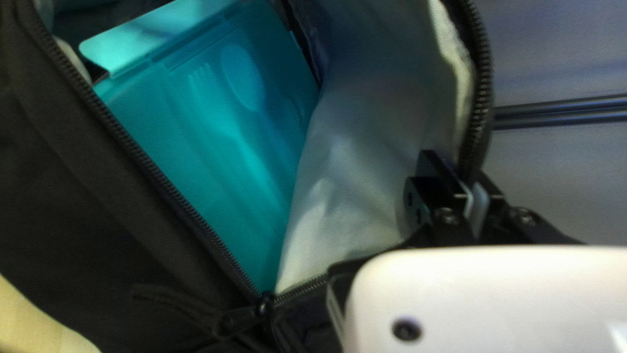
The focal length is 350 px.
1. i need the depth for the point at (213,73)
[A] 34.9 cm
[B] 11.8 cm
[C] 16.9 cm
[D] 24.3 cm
[D] 24.3 cm
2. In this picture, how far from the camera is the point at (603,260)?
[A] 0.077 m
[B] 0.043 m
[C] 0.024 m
[A] 0.077 m
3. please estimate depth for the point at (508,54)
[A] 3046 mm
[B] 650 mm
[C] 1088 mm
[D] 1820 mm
[B] 650 mm
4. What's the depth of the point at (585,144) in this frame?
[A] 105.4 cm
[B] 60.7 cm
[B] 60.7 cm
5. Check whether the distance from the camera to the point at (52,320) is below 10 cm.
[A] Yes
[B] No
[B] No
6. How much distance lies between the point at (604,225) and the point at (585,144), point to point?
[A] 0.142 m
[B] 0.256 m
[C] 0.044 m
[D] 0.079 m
[A] 0.142 m
